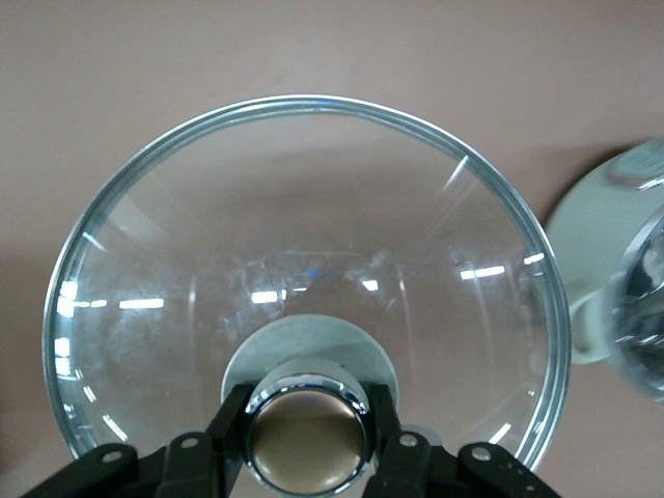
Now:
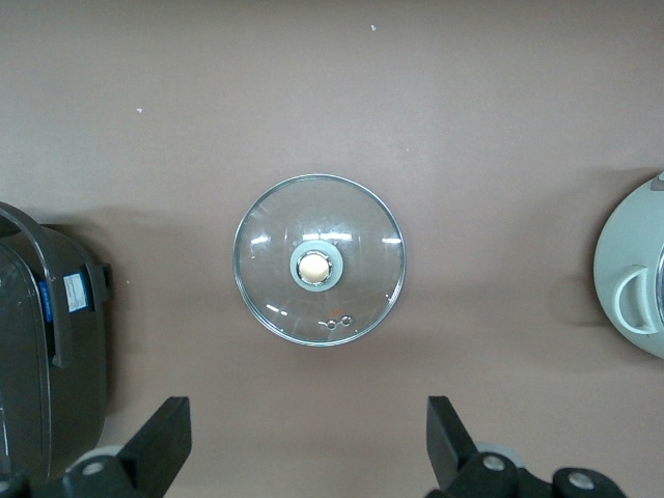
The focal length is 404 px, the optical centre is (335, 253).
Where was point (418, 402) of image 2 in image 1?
hidden
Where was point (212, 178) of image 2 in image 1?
[52, 195]
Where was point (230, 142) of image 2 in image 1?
[67, 143]
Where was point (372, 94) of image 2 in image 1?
[255, 65]
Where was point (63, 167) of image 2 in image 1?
out of view
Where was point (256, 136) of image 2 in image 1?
[102, 133]
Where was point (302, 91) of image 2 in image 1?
[156, 65]
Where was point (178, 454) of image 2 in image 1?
on the gripper
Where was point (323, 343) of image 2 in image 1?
hidden
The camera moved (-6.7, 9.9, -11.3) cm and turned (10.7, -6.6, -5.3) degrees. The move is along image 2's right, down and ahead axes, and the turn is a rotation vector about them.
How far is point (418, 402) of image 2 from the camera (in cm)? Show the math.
Match in image 1: hidden, so can't triangulate
Depth by eye ≈ 57.2 cm
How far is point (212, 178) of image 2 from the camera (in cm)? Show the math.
Match in image 1: (52, 195)
Lens distortion: small
Without the rotation = (52, 195) rotated by (-10.7, 6.6, 5.3) degrees = (122, 250)
Disparity in x = 122 - 212 = -90 px
Pixels from centre = 122 - 335 = -213 px
Depth = (focal length · move right - pixels from centre · move ahead) / disparity = (404 · (-6.7) - (-213) · (-11.3)) / (-90) = (-2706.8 - 2406.9) / (-90) = -5113.7 / (-90) = 56.8 cm
